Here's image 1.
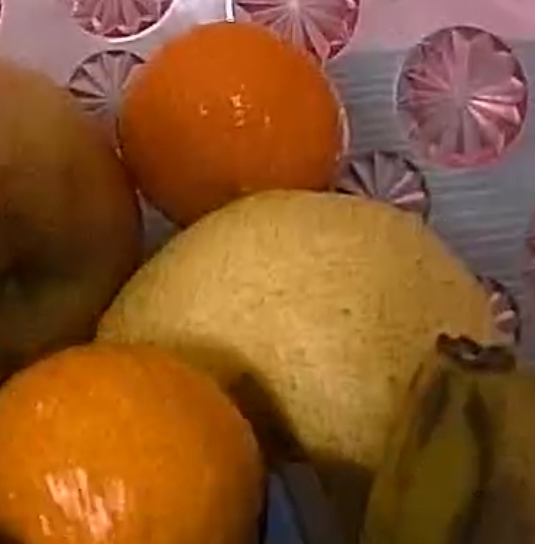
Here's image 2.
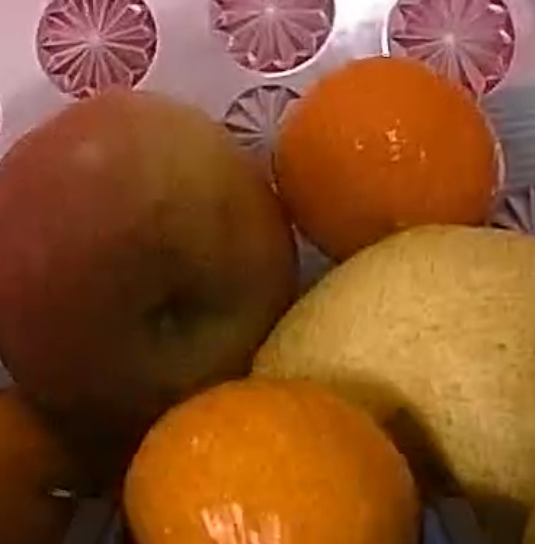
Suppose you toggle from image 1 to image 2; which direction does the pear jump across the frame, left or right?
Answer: right
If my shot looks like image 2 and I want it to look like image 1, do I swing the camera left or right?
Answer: right
